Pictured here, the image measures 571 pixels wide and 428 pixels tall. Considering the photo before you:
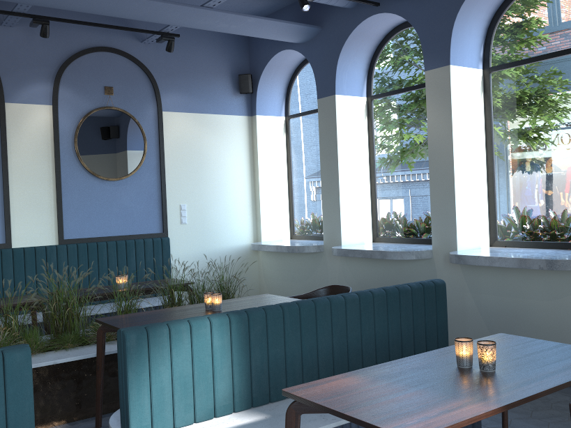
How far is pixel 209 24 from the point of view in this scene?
6396 millimetres

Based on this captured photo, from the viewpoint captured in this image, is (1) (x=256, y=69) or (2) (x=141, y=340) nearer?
(2) (x=141, y=340)

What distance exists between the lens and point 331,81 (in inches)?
272

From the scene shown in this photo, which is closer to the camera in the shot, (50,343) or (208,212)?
(50,343)

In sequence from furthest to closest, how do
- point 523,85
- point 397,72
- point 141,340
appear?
point 397,72 → point 523,85 → point 141,340

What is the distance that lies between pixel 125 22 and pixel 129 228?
243cm

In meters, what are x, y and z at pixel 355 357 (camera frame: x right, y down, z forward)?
(0.40, 0.83, 3.59)

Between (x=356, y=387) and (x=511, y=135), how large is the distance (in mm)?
3928

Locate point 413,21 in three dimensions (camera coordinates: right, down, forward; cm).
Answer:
(122, -183, 589)

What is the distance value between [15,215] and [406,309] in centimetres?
452

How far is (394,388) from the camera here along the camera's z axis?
2423 millimetres

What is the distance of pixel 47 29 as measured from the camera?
6.15 m

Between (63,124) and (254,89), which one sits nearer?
(63,124)

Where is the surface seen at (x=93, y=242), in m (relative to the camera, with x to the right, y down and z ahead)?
(-2.16, 0.32, 6.94)

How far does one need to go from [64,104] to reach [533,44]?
4.84 metres

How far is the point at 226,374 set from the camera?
10.1ft

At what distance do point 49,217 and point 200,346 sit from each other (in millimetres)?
4334

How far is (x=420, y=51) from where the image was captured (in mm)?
6487

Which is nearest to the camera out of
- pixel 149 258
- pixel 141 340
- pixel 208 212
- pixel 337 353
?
pixel 141 340

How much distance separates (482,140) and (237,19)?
277 cm

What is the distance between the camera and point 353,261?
266 inches

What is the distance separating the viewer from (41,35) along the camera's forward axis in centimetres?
616

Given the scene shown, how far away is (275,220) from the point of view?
8.34m
